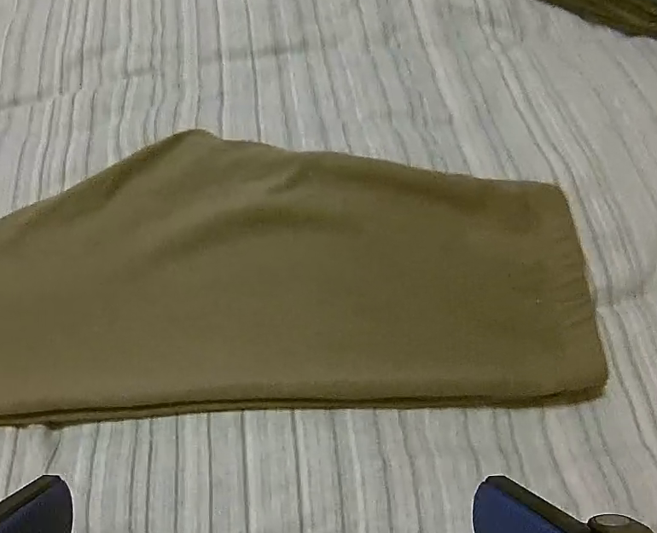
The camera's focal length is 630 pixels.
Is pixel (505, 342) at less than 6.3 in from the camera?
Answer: No.
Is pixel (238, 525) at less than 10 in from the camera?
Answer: No.
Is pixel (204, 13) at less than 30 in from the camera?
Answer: Yes.
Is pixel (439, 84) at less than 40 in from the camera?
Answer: Yes.
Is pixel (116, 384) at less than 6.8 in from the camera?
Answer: No.
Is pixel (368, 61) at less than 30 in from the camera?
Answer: Yes.
